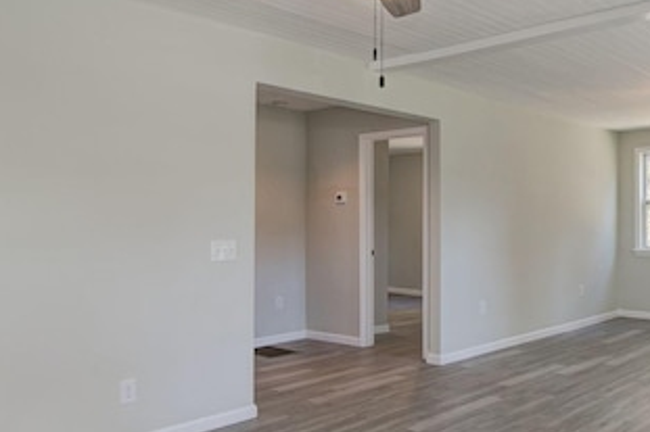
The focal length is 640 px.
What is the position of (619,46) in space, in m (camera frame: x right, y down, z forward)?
(2.05, -1.18, 4.26)

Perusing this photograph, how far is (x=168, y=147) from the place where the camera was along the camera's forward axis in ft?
12.9

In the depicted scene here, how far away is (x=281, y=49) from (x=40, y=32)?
1.47 metres

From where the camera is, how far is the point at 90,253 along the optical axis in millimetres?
3648

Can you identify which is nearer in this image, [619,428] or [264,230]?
[619,428]

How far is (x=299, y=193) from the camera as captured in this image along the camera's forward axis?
24.1 ft

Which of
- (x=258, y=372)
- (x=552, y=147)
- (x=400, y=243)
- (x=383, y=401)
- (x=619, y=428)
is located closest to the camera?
(x=619, y=428)

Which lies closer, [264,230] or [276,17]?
[276,17]

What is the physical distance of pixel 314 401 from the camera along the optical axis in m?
4.60

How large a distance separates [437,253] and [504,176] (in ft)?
4.29

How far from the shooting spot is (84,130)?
3646mm

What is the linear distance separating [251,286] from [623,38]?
9.74ft

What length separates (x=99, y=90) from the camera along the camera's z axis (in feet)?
12.1

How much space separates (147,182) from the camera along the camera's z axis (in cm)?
386

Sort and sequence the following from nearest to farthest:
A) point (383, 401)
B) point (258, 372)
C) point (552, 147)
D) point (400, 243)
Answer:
1. point (383, 401)
2. point (258, 372)
3. point (552, 147)
4. point (400, 243)

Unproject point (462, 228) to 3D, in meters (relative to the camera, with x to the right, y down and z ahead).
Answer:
(1.31, 0.12, 5.87)

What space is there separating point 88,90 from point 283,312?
3.92m

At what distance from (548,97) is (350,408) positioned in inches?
141

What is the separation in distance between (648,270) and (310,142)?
4657 millimetres

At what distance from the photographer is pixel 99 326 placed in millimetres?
3659

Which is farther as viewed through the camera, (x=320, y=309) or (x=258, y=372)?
(x=320, y=309)

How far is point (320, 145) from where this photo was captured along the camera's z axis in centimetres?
724

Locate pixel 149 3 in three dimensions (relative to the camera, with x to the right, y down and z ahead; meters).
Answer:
(-0.94, -1.17, 3.86)
